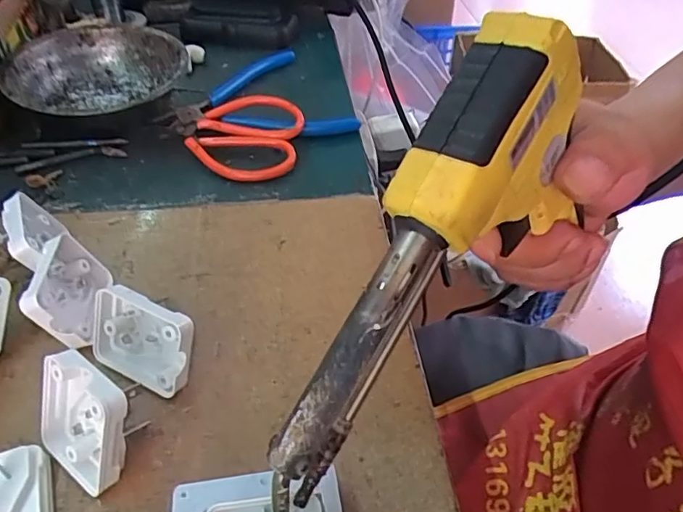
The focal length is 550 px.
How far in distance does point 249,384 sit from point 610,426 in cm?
19.3

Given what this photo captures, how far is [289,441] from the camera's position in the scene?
0.166 meters

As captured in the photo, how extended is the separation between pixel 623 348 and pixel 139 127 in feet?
1.240

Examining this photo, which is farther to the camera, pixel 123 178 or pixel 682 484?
pixel 123 178

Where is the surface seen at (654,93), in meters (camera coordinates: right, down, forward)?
(0.197, -0.102, 0.347)

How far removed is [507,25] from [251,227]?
19.7cm

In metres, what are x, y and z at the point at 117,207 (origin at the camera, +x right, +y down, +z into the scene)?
(-0.141, -0.030, 0.347)

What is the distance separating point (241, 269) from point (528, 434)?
0.676ft

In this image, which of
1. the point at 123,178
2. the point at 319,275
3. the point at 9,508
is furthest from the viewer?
the point at 123,178

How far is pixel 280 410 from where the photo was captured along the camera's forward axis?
0.247 m

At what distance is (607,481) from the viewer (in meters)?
0.269

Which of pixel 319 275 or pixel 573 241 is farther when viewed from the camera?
pixel 319 275

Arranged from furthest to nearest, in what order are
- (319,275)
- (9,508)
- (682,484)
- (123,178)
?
(123,178) → (319,275) → (682,484) → (9,508)

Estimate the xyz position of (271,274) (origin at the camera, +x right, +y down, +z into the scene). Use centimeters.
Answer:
(-3.9, 1.0, 30.4)

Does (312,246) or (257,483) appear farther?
(312,246)

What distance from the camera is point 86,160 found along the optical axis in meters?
0.381

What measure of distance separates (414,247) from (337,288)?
12.8 centimetres

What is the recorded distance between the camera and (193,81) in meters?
0.462

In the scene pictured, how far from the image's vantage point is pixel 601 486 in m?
0.270

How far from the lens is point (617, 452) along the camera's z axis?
27.4 cm

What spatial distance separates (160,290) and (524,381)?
258mm

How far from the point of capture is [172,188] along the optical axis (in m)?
0.365

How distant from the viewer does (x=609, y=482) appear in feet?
0.877
